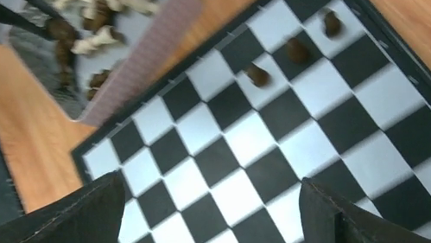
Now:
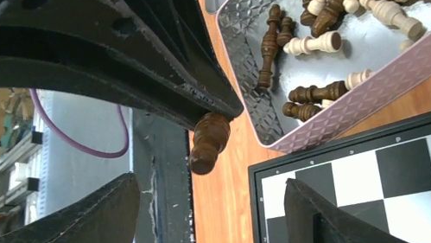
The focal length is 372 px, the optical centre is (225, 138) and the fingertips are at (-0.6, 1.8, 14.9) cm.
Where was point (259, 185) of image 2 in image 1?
[82, 161]
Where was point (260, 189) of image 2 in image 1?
[84, 164]
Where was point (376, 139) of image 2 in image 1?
[157, 88]
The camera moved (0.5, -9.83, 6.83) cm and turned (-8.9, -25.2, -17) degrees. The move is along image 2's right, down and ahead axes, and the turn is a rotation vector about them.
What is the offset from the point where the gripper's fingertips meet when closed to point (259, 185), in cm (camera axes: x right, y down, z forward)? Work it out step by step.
Match in image 1: (82, 161)
Lens distortion: small
With the camera's turn undone = (82, 161) rotated by (8.9, 25.2, 17) degrees = (258, 86)
Shift in y = 86 − 185 = -99 px
Pixels from centre = 86 − 138 = -52 px
Depth = (focal length × move down − pixels from centre × move ahead) / shift = (372 × (-9.83) − (-52) × 6.83) / (-99) = (-3656.76 − (-355.16)) / (-99) = -3301.6 / (-99) = 33.3 cm
Right of the camera = (x − centre x) × depth / focal length = (259 − 225) × 33.3 / 372 = 3.0 cm
Down from the camera = (y − centre y) × depth / focal length = (185 − 138) × 33.3 / 372 = 4.2 cm
Offset = (right, down, depth) − fingertips = (3.0, 4.2, 33.3) − (-0.6, 1.8, 14.9) = (3.6, 2.4, 18.4) cm
Between the fingers? no
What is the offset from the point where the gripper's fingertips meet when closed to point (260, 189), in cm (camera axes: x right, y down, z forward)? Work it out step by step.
Match in image 1: (84, 164)
Lens distortion: small
With the camera's turn undone = (84, 164) rotated by (8.9, 25.2, 17) degrees = (259, 90)
Shift in y = 90 − 189 = -99 px
Pixels from centre = 90 − 138 = -48 px
Depth = (focal length × move down − pixels from centre × move ahead) / shift = (372 × (-9.83) − (-48) × 6.83) / (-99) = (-3656.76 − (-327.84)) / (-99) = -3328.92 / (-99) = 33.6 cm
Right of the camera = (x − centre x) × depth / focal length = (260 − 225) × 33.6 / 372 = 3.2 cm
Down from the camera = (y − centre y) × depth / focal length = (189 − 138) × 33.6 / 372 = 4.6 cm
Offset = (right, down, depth) − fingertips = (3.2, 4.6, 33.6) − (-0.6, 1.8, 14.9) = (3.8, 2.8, 18.7) cm
Between the fingers? no
